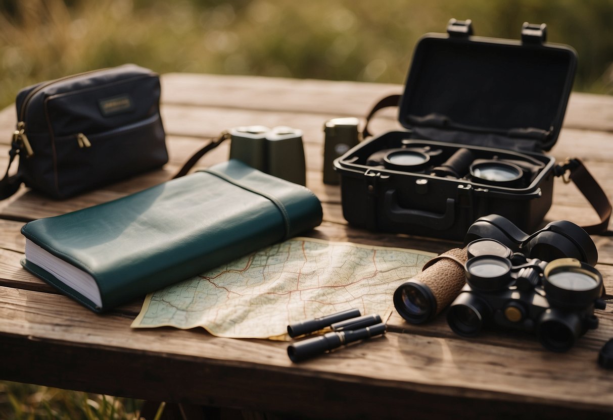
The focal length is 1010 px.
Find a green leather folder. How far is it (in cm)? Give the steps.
Pixel: (166, 233)
Edges: (26, 267), (313, 196)
Span in pixels = sqrt((313 - 26)^2 + (267 - 196)^2) = 296 px
Actual span: about 27.7 cm
Distance from the camera = focal length * actual span / span in pixels = 1010 * 27.7 / 296 = 94.5 cm
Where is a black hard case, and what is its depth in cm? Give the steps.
Pixel: (472, 120)
Edges: (369, 228), (558, 45)
Span in pixels = sqrt((558 - 369)^2 + (228 - 45)^2) = 263 px
Actual span: about 30.0 cm
Distance from the camera = focal length * actual span / span in pixels = 1010 * 30.0 / 263 = 115.2 cm
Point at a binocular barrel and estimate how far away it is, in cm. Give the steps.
Pixel: (431, 287)
Edges: (402, 316), (466, 253)
Span in pixels = sqrt((466 - 402)^2 + (316 - 253)^2) = 90 px
Actual span: about 7.6 cm
Distance from the camera = focal length * actual span / span in pixels = 1010 * 7.6 / 90 = 85.3 cm
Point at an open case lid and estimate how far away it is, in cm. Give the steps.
Pixel: (489, 84)
Edges: (407, 81), (570, 88)
Span in pixels = sqrt((570 - 407)^2 + (88 - 81)^2) = 163 px
Actual span: about 19.1 cm
Distance from the camera = focal length * actual span / span in pixels = 1010 * 19.1 / 163 = 118.3 cm
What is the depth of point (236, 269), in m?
0.950
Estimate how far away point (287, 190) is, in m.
1.018
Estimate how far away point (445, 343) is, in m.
0.834
